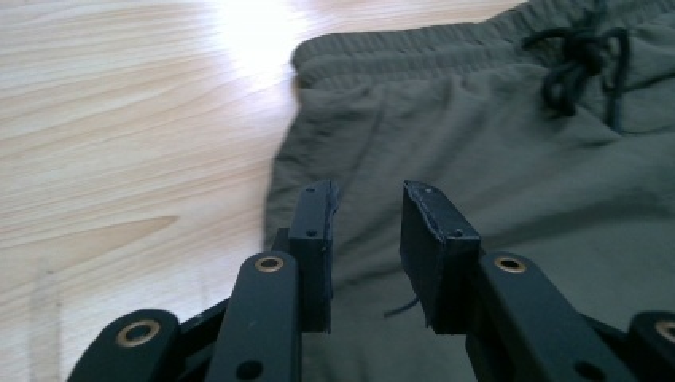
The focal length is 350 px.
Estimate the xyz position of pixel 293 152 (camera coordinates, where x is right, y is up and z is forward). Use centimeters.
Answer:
(-2.3, 2.1, 18.2)

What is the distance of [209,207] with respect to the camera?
0.161 m

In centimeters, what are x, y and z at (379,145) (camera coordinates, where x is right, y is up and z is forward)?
(2.3, 2.5, 18.9)

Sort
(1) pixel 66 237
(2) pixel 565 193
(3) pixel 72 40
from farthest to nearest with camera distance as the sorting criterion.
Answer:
1. (3) pixel 72 40
2. (2) pixel 565 193
3. (1) pixel 66 237

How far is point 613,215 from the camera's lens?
0.182 m

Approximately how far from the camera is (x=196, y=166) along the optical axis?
172mm

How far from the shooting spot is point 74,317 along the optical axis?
0.429ft

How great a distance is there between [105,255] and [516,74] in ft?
0.823

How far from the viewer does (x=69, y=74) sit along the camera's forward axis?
0.190 meters

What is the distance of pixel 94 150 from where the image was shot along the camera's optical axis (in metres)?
0.168

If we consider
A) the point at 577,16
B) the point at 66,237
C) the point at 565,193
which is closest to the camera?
the point at 66,237

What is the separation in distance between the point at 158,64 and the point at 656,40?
347 mm

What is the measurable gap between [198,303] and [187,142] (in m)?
0.083

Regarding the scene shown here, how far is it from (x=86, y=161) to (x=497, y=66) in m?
0.250

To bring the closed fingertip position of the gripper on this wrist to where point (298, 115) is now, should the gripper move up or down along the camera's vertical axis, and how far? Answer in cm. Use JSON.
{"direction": "up", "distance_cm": 5.0}

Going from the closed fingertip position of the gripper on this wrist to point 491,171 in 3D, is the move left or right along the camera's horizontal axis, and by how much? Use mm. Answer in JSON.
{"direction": "right", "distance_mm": 74}

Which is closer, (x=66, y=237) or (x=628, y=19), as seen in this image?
(x=66, y=237)

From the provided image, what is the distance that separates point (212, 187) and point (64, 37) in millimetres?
141

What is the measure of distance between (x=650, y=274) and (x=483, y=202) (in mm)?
88

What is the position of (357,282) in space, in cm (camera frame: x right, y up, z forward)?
(0.8, -3.9, 14.9)

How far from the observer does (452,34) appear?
24.4 centimetres

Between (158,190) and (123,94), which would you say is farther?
(123,94)

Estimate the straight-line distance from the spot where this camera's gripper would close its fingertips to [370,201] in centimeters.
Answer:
5.7

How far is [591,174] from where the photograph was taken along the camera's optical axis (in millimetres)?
189

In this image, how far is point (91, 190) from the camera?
0.158 metres

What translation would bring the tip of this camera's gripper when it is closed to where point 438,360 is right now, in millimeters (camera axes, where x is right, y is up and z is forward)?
(30, -58, 20)
